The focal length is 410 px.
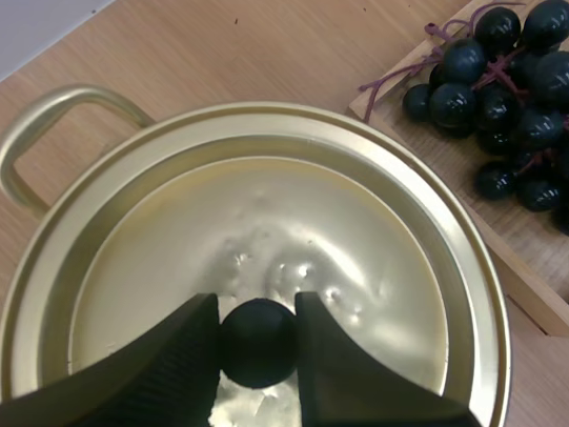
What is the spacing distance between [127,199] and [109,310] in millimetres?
39

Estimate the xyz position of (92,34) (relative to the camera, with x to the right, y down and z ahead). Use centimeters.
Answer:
(-11.3, -10.6, 24.8)

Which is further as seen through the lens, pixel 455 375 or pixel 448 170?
pixel 448 170

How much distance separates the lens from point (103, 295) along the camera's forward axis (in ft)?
0.470

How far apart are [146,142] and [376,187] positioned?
84 millimetres

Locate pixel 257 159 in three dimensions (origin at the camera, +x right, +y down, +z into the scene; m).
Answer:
(-0.010, -0.020, 0.153)

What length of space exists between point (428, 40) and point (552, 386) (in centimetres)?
19.5

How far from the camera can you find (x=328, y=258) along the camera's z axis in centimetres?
14.3

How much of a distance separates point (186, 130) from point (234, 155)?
18 millimetres

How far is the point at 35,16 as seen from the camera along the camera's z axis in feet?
0.816

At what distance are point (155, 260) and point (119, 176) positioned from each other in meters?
0.032

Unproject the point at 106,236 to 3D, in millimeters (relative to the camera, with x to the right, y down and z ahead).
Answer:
(-62, 8, 146)

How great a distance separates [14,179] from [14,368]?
0.201ft

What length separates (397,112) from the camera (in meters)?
0.225

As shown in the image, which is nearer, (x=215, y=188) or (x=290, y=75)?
(x=215, y=188)

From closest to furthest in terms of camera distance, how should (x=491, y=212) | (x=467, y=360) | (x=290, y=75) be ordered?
1. (x=467, y=360)
2. (x=491, y=212)
3. (x=290, y=75)

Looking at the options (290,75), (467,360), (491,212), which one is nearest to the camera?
(467,360)

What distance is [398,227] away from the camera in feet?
0.488

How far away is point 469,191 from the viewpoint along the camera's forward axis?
0.216 metres

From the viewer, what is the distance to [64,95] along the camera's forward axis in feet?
0.441

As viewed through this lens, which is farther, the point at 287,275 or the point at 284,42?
the point at 284,42

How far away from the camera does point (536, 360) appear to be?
0.207 m

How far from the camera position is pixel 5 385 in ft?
0.428
